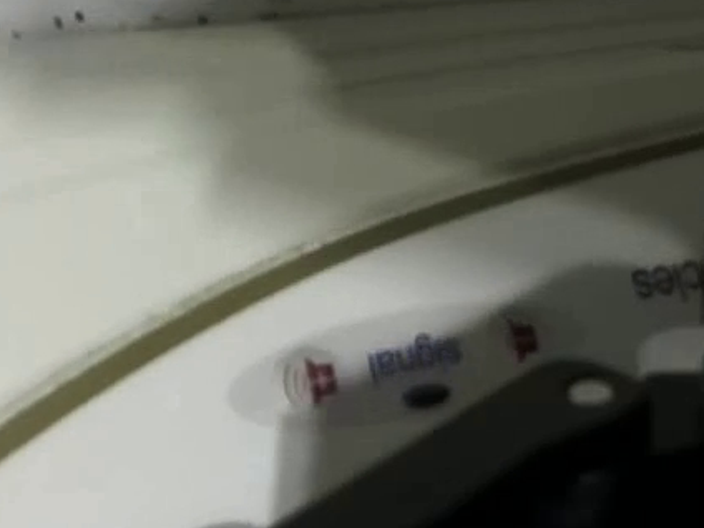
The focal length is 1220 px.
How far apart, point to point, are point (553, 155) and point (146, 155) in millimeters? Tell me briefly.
Estimated: 59 mm.
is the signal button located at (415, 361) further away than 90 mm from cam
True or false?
True
